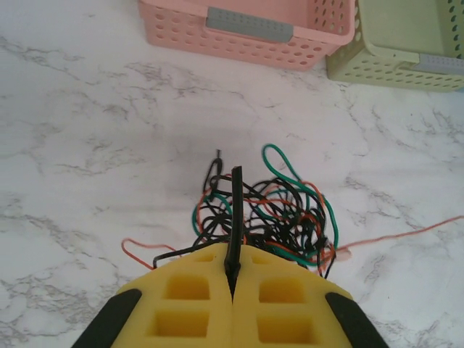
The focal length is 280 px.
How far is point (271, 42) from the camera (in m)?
0.287
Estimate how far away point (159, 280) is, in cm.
6.9
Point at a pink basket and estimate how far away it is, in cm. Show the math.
Pixel: (287, 34)
Edge pixels: (146, 35), (353, 35)
Size in the image = 353 − 146 = 207 px
Actual size ≈ 20.7 cm
Depth = focal length × actual size / size in the image = 280 × 20.7 / 207 = 28.0 cm
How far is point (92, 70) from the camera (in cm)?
29.1
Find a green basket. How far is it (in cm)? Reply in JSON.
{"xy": [407, 45], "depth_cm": 39.4}
